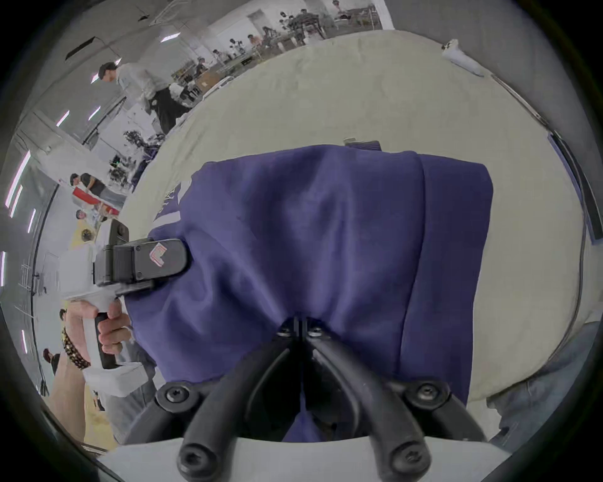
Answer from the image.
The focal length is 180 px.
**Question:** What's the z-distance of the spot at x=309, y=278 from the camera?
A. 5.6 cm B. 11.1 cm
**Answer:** B

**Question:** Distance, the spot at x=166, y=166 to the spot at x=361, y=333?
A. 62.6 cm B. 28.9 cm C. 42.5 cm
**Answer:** A

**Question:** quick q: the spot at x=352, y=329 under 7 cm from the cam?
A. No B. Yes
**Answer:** A

